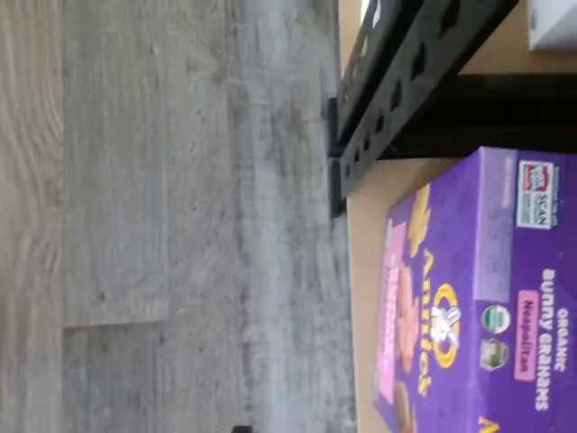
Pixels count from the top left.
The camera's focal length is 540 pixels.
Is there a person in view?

No, there is no person in view.

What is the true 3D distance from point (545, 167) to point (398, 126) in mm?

About 65 millimetres, straight-line.

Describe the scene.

A purple box of Annie's Organic Bunny Grahams sits on a shelf with a black, slotted frame. To the left is a floor of grey and brown wood-look planks. Part of a white object shows in the top right corner.

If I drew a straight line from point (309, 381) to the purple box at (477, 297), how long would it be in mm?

About 284 millimetres apart.

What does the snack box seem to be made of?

Thin cardboard

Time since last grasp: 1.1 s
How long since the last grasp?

1.1 s

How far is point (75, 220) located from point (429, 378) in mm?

337 millimetres

